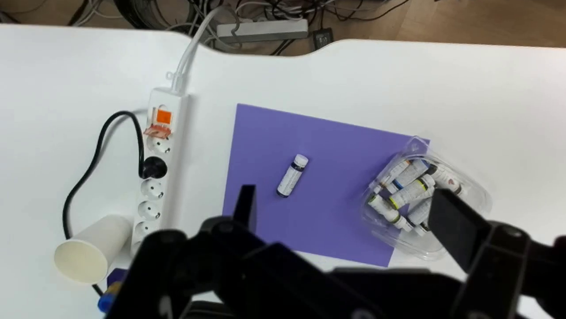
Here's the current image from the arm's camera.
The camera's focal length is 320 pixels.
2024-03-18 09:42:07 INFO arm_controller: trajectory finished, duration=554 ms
distance camera the point at (167,102)
Use inches. Leave out the unit.
19.8
Give me the depth of the table at (508,106). Use inches. Leave out the unit.
20.6
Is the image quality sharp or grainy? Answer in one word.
Grainy
The point at (421,101) — depth, in inches? Leave out the unit.
20.6
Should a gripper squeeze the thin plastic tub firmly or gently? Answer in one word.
Gently
dist the point at (238,190) to the table at (508,106), in inches? Leave out the unit.
18.5
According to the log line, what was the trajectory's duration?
The trajectory's duration was 554 ms.
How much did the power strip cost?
The photo can't tell us what the power strip cost.
